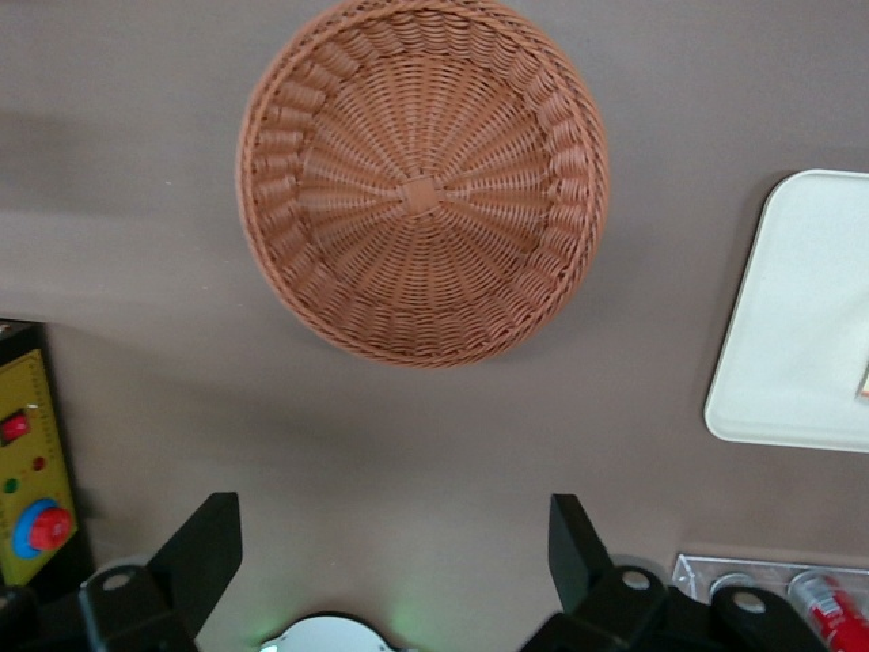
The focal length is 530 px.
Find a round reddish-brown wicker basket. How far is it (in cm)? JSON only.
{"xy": [424, 175], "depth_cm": 45.1}
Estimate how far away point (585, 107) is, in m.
0.383
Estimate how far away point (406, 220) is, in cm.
46.7
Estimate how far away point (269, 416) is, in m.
0.559
